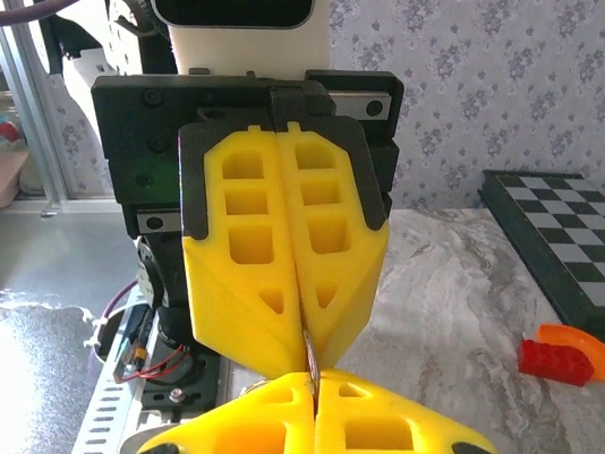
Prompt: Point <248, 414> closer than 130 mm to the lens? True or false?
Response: True.

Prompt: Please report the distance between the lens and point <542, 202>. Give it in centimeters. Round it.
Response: Maybe 68 cm.

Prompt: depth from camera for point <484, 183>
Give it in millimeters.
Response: Somewhere near 772 mm.

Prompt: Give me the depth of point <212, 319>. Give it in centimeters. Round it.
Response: 11 cm, roughly.

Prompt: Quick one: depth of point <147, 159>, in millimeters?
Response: It's about 143 mm away.

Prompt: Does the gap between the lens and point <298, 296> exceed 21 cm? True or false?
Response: False.

